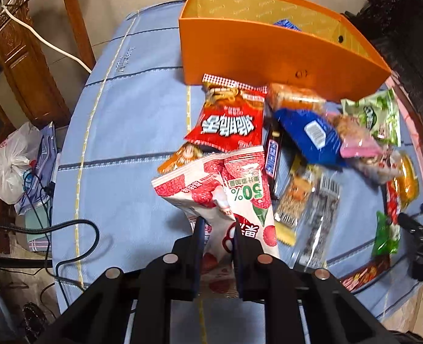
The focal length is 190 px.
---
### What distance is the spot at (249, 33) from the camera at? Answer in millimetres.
170

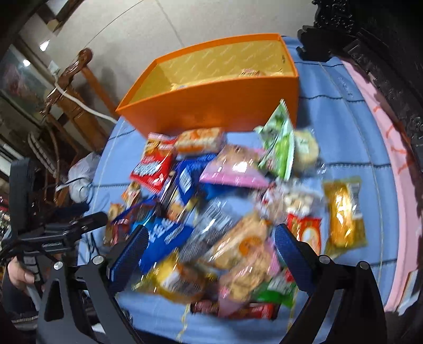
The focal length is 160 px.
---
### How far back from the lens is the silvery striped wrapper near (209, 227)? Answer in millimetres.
215

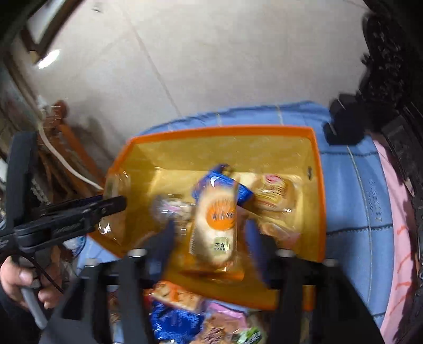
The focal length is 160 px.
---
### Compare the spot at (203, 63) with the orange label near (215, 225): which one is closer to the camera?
orange label near (215, 225)

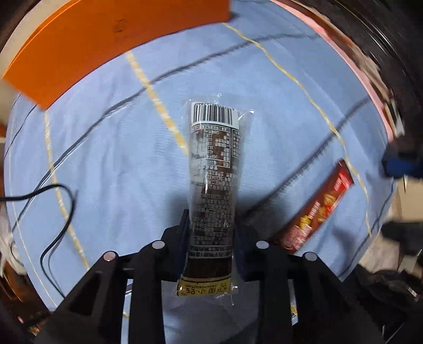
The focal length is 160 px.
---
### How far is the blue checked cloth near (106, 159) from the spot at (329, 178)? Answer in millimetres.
215

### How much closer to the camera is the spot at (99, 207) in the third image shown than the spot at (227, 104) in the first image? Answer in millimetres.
83

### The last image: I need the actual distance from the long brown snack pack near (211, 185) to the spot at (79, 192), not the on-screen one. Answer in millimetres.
131

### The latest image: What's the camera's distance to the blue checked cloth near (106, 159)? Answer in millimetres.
127

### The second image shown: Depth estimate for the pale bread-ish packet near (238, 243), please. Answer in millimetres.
182

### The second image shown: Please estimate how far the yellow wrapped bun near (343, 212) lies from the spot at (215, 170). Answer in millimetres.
173

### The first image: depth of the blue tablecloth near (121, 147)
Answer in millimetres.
226

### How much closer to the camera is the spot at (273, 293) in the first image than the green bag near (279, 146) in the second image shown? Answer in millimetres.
114

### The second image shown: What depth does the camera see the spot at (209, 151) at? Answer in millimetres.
260

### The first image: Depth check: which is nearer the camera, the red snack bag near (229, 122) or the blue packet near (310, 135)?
blue packet

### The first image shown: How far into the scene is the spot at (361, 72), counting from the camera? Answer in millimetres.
183

